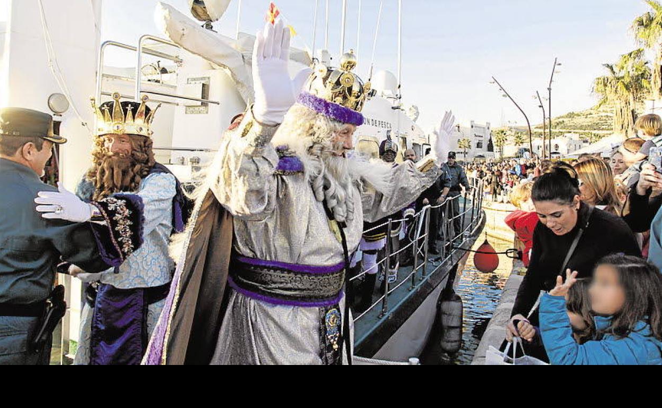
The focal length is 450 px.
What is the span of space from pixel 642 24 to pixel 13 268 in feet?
80.9

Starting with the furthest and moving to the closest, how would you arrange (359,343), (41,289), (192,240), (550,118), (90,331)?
1. (550,118)
2. (359,343)
3. (90,331)
4. (41,289)
5. (192,240)

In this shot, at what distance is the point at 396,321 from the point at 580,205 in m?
2.19

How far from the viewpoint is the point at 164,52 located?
21.6 feet

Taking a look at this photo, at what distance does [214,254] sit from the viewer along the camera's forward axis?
5.88 feet

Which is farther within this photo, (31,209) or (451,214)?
(451,214)

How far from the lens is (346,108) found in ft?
6.77

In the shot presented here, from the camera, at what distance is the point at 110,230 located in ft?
6.58

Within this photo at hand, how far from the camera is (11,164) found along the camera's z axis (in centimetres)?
201

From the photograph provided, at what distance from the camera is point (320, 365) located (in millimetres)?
1843

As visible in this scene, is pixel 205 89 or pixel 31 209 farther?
pixel 205 89

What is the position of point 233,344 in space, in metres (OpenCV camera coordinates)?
(-0.41, 0.59, 1.88)

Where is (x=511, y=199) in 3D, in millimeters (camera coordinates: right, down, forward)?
(1802, -45, 4489)

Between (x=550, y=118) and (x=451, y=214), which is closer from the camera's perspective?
(x=451, y=214)

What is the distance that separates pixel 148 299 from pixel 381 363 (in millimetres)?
1325

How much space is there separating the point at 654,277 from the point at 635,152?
103 inches

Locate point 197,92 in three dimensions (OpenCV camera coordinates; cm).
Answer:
(-182, -152, 613)

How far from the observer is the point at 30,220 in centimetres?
194

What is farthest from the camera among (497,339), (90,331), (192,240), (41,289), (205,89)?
(205,89)

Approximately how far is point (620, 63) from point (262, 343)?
90.7 ft

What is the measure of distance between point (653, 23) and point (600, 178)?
831 inches

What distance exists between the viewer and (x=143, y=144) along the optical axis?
2.57 meters

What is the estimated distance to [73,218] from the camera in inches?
73.4
